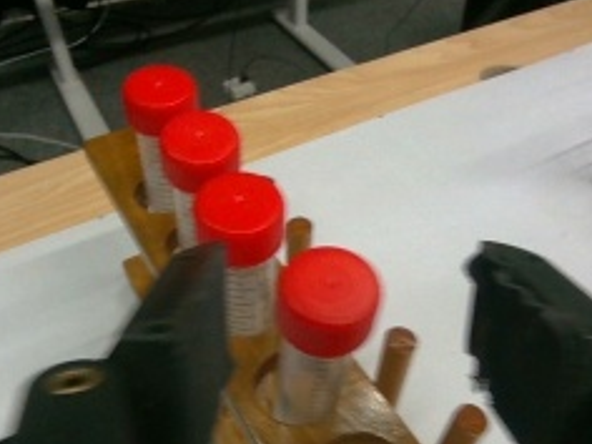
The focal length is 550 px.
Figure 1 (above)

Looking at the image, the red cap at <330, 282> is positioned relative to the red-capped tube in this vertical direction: down.
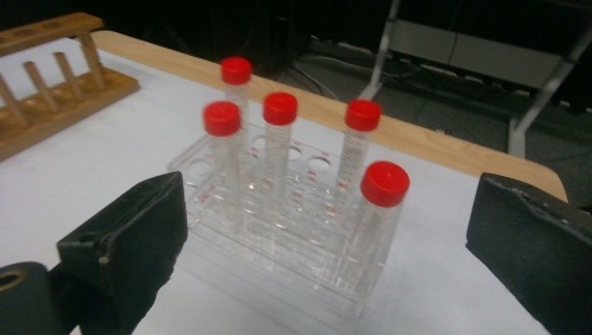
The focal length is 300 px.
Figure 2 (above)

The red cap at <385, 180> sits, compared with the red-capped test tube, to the right in the photo.
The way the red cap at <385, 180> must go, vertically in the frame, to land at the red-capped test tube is up.
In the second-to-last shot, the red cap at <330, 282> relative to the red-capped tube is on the right.
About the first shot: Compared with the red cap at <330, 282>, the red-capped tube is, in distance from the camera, farther.
